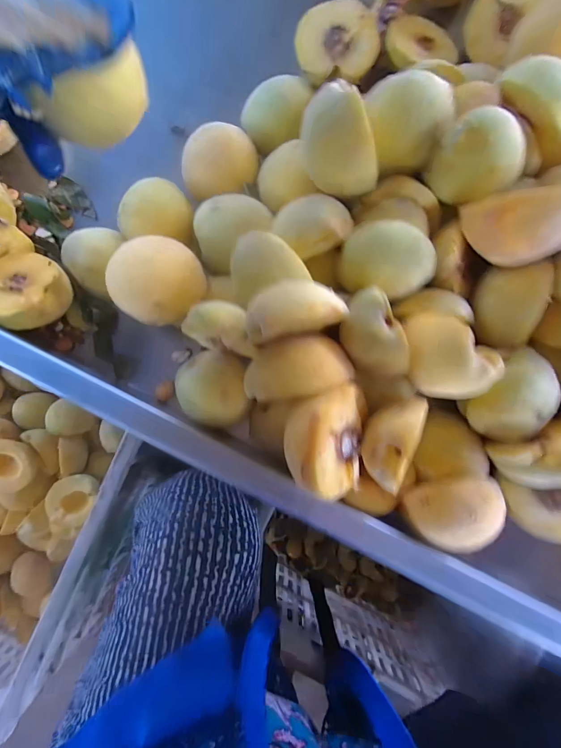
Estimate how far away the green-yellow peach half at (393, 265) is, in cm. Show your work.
Endpoints: (338, 261), (436, 261)
Actual size ≈ 6.8 cm
Size in pixels = 436 − 338 = 98 px
Focal length ≈ 360 px
Depth = focal length × actual size / size in pixels = 360 × 6.8 / 98 = 25.0 cm
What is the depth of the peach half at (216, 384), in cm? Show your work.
Endpoints: (213, 349), (213, 427)
Actual size ≈ 6.2 cm
Size in pixels = 427 − 349 = 78 px
Depth = focal length × actual size / size in pixels = 360 × 6.2 / 78 = 28.6 cm
